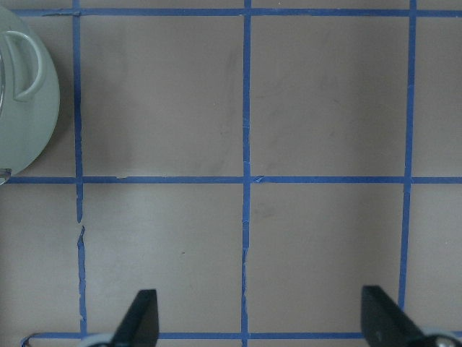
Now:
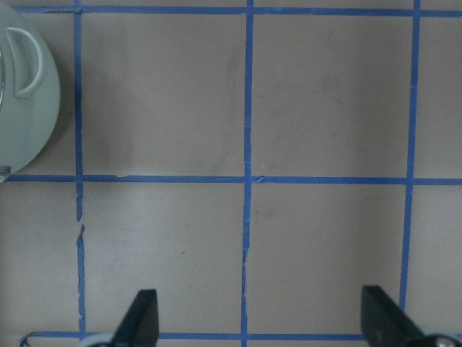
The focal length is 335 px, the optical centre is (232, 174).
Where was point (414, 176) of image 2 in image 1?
[412, 175]
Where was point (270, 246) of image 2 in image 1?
[269, 246]
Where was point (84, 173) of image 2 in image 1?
[83, 174]
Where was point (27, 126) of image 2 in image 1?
[27, 128]
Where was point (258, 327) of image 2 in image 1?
[259, 326]
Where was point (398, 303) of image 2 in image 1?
[397, 302]
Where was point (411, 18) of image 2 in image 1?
[408, 18]
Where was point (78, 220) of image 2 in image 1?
[78, 221]
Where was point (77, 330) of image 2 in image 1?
[78, 330]
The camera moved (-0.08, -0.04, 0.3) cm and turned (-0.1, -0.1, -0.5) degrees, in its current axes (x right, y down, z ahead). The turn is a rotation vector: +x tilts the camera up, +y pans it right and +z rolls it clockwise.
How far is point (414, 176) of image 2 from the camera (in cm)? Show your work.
In image 1: (412, 175)
Lens distortion: small
Corrected for the turn = (412, 175) rotated by (0.1, 0.1, 0.5) degrees = (413, 176)
Parallax in x = 413 - 414 = -1 px, too small to triangulate
Depth by eye ≈ 48.4 cm
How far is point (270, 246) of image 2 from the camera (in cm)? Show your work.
In image 1: (269, 246)
Lens distortion: small
Corrected for the turn = (269, 246) rotated by (0.1, 0.1, 0.5) degrees = (269, 246)
Parallax in x = 269 - 270 = -1 px, too small to triangulate
Depth by eye ≈ 49.2 cm
